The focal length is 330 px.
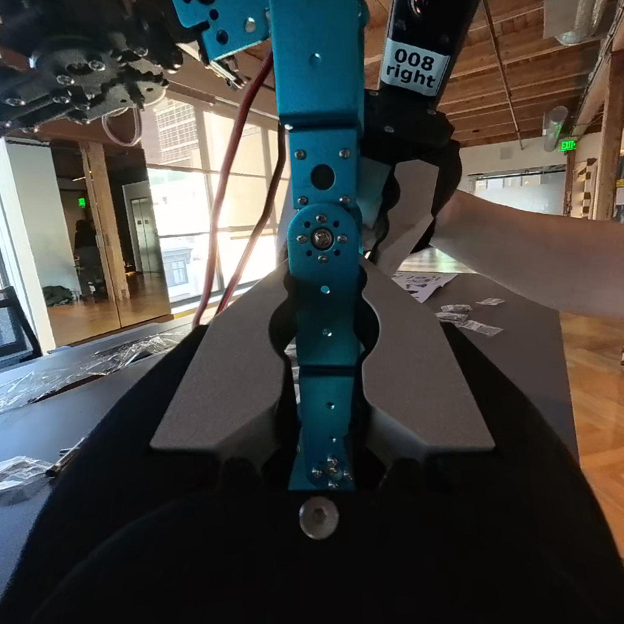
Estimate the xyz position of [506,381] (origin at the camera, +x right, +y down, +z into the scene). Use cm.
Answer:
(4.6, 1.6, 7.6)

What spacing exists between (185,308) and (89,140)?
191.2cm

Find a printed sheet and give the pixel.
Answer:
(425, 282)

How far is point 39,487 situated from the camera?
308 mm

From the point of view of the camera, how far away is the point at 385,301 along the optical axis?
0.335 ft

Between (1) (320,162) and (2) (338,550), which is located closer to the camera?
(2) (338,550)

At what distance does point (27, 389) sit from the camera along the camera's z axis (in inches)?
18.87

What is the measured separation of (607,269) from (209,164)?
4647 mm

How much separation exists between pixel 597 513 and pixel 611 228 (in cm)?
33.6

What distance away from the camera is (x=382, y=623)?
43 millimetres

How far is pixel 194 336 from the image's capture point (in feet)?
0.31

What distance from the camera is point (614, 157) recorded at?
3539 mm

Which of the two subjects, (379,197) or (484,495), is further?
(379,197)

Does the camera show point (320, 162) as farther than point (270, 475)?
No

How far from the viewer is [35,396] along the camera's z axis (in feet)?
1.55

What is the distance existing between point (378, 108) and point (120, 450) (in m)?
0.22

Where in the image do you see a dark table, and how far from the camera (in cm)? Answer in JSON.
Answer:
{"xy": [23, 426], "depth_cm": 40.4}

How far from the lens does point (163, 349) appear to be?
0.60 metres

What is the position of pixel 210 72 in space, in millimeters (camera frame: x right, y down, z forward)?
(-1183, -2826, 3720)
